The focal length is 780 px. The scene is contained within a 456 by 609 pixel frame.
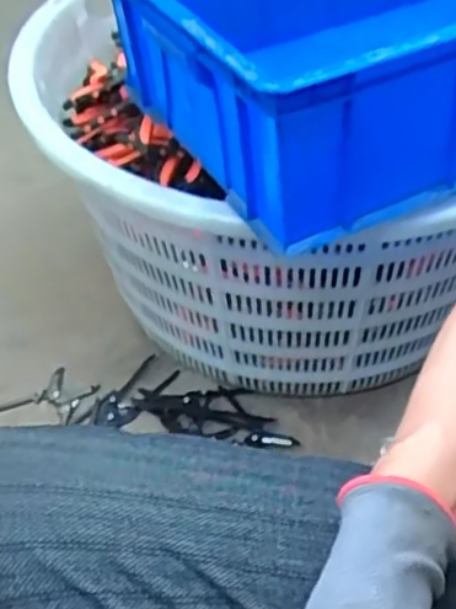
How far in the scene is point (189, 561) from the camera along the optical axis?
1.201 feet

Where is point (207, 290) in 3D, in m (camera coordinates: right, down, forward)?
(-0.020, -0.013, 0.782)

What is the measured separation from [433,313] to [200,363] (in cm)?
27.6

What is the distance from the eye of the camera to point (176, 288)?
31.86 inches

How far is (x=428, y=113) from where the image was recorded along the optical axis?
573 millimetres

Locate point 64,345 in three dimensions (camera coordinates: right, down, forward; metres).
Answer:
(-0.201, 0.052, 0.976)

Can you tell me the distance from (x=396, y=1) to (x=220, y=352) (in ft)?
1.397

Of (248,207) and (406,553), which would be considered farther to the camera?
(248,207)

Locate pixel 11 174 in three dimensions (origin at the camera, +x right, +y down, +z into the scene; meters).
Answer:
(-0.324, -0.194, 1.216)

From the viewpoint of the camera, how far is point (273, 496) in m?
0.391

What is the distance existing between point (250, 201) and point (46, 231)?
58.5cm

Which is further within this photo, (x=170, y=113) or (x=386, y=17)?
(x=386, y=17)

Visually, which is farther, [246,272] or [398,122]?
[246,272]

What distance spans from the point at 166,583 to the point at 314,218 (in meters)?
0.314

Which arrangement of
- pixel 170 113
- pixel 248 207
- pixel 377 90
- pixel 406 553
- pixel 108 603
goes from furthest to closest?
pixel 170 113 → pixel 248 207 → pixel 377 90 → pixel 108 603 → pixel 406 553

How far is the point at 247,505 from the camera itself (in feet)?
1.261

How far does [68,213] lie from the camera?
1.170 meters

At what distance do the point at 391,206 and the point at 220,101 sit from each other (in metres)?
0.155

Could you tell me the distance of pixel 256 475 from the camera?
1.304ft

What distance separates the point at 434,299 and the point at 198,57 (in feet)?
1.185

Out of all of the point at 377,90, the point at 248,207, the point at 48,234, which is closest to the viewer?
the point at 377,90

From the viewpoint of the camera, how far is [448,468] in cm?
32.9

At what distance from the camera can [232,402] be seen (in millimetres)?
926
